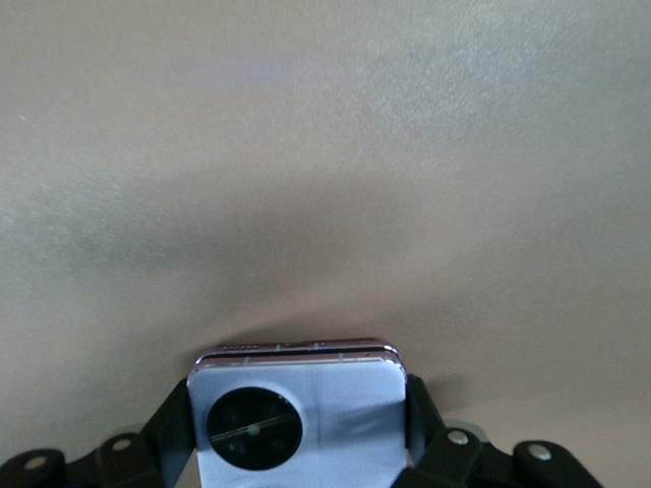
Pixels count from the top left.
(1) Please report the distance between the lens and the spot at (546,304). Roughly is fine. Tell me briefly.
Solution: It's 14 cm away.
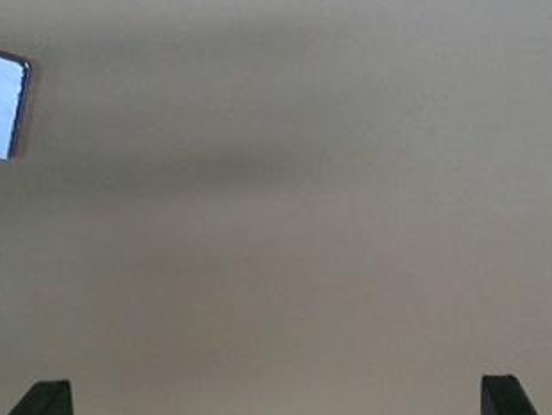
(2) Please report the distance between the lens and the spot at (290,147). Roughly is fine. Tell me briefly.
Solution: It's 57 cm away.
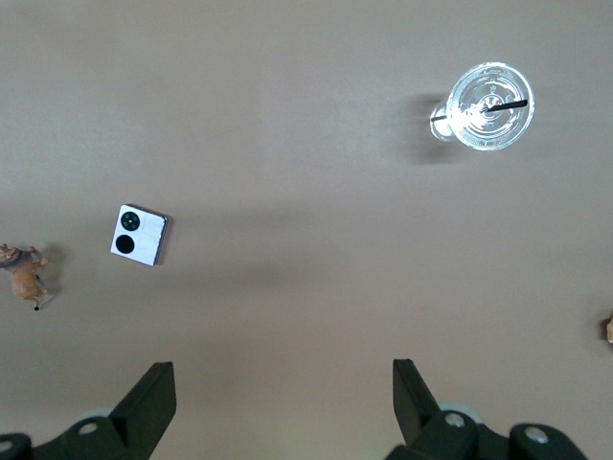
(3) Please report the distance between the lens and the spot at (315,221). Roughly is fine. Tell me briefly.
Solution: It's 59 cm away.
